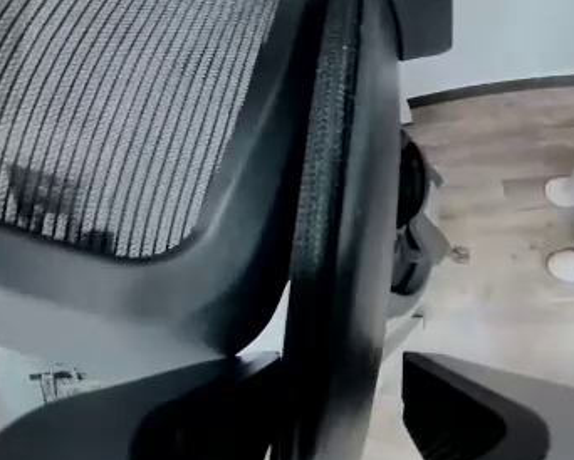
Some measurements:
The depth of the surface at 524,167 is 25.1 in.
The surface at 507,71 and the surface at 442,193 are 21.1 in apart.
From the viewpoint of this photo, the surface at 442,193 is 32.6 in away.
